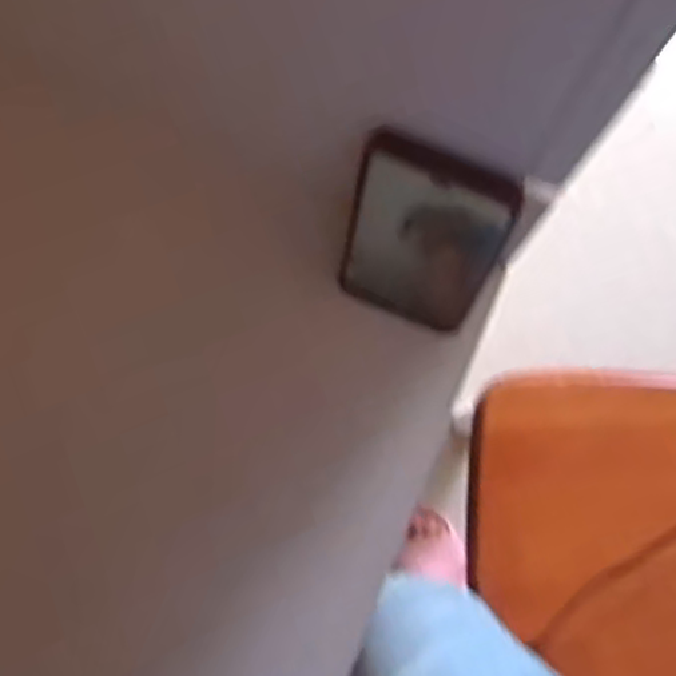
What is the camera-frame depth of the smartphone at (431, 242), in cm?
50.3
